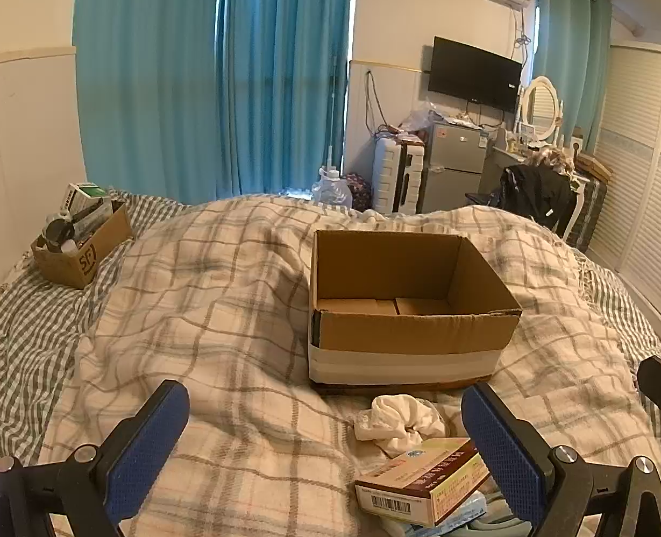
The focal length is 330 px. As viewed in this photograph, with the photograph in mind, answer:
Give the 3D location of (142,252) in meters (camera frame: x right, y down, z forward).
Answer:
(-0.324, -0.032, 0.504)

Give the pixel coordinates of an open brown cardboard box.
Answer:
[406,309]

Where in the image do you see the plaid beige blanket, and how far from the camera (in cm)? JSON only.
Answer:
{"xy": [241, 459], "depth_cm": 20.5}

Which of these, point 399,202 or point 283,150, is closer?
point 399,202

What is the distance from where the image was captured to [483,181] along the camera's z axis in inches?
88.34

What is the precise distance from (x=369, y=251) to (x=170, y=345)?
0.944ft

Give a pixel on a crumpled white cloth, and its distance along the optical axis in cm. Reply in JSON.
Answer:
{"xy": [402, 424], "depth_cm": 27.7}

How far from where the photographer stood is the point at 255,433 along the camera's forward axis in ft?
0.746

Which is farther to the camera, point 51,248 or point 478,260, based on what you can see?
point 51,248

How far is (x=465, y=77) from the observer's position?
1.994 m

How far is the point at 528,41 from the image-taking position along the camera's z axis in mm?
1819

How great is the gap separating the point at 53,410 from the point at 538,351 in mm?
610

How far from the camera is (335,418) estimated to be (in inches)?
11.30

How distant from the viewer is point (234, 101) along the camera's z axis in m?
2.174

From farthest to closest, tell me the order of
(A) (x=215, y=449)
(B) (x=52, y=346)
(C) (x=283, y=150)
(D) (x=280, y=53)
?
(C) (x=283, y=150) > (D) (x=280, y=53) > (B) (x=52, y=346) > (A) (x=215, y=449)

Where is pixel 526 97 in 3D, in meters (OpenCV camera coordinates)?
(1.521, -1.354, 1.986)

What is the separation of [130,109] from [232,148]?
4.303 feet

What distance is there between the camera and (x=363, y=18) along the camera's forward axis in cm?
187.3

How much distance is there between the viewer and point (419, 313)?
469 millimetres

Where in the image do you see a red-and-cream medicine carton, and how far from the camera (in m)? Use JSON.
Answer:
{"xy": [423, 478], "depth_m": 0.189}

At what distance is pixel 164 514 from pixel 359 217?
0.550m
